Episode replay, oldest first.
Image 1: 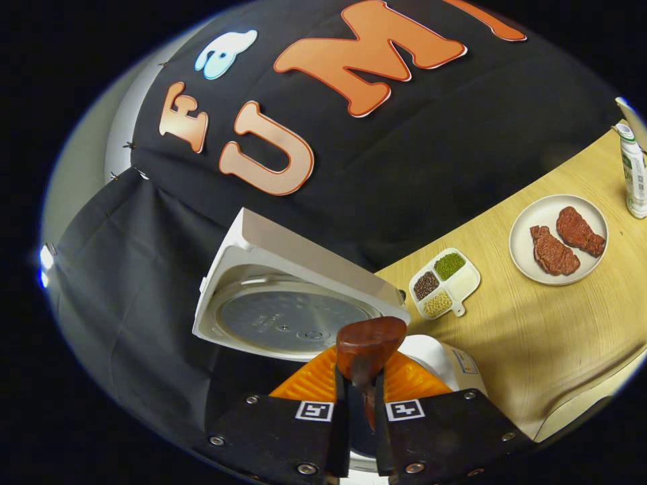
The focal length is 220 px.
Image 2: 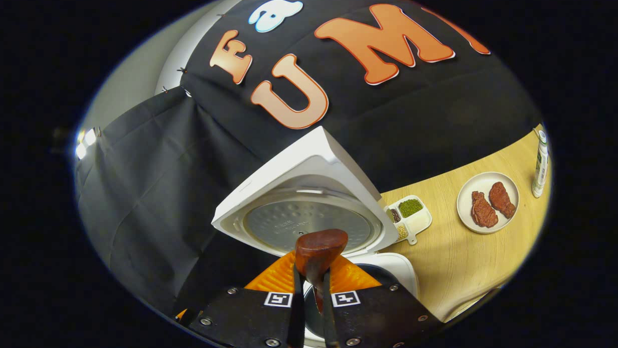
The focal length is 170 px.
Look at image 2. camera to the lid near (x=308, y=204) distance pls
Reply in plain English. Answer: Roughly 16.4 cm from the viewpoint.
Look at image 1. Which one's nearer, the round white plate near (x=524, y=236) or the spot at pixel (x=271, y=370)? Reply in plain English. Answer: The round white plate near (x=524, y=236), by the look of it.
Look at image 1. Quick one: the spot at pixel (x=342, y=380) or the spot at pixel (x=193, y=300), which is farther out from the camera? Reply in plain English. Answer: The spot at pixel (x=193, y=300) is further.
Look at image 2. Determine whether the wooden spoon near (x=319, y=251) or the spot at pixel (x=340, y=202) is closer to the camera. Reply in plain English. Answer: The nearer one is the wooden spoon near (x=319, y=251).
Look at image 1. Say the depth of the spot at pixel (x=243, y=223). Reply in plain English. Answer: It's 13.7 cm away.
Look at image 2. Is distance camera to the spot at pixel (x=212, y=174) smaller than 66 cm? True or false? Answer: False
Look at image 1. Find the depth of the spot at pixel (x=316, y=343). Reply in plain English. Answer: Roughly 27.2 cm.
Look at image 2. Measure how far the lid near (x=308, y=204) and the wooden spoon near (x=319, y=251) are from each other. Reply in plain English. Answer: Best guess: 8.1 cm.
